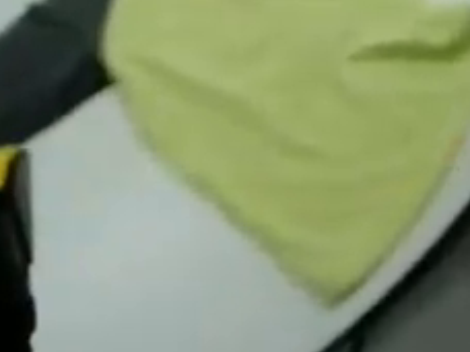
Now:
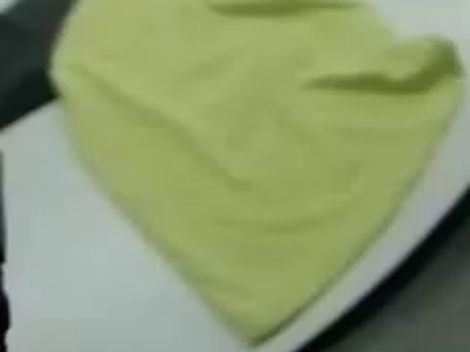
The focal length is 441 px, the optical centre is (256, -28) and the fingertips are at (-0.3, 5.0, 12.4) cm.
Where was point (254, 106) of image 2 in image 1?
[305, 77]
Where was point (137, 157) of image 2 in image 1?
[200, 134]
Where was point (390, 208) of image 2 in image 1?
[444, 166]
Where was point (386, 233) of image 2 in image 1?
[443, 189]
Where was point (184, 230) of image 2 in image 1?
[254, 200]
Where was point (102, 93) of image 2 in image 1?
[156, 75]
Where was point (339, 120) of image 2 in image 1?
[388, 86]
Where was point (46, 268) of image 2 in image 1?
[116, 246]
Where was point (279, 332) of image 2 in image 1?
[357, 289]
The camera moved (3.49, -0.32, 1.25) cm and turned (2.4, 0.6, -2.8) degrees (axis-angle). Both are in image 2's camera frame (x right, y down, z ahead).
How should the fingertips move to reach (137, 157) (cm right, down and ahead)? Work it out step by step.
In image 1: (200, 134)
Lens distortion: too large to triangulate
Depth ~ 28.3 cm
Right of the camera ~ -8.5 cm
Down from the camera ~ 13.1 cm
From the fingertips = (right, down, depth) - fingertips = (-8.5, 13.1, 28.3) - (-0.3, 5.0, 12.4) = (-8.2, 8.1, 15.9) cm
Would the fingertips close on that exact spot? no
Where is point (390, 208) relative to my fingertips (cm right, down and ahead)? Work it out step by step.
In image 1: (444, 166)
Lens distortion: too large to triangulate
Depth ~ 26.3 cm
Right of the camera ~ 9.3 cm
Down from the camera ~ 16.4 cm
From the fingertips = (right, down, depth) - fingertips = (9.3, 16.4, 26.3) - (-0.3, 5.0, 12.4) = (9.6, 11.4, 13.9) cm
Would the fingertips close on that exact spot? no
